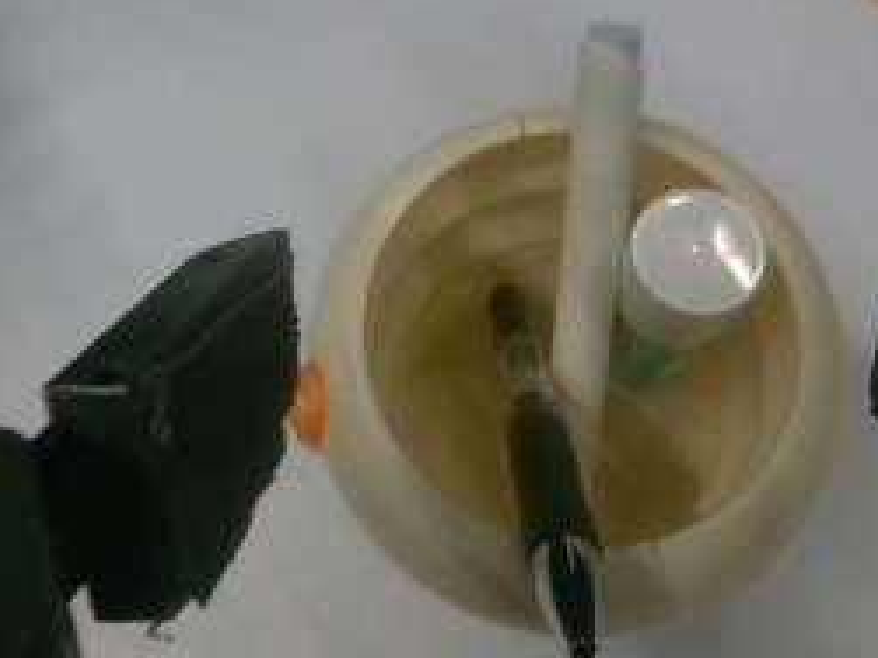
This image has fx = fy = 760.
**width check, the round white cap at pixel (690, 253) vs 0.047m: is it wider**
no

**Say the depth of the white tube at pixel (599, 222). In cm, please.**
14.6

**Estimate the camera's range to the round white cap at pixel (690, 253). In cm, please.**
14.1

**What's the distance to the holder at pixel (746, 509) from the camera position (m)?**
0.124

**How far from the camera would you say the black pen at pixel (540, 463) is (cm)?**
12.5

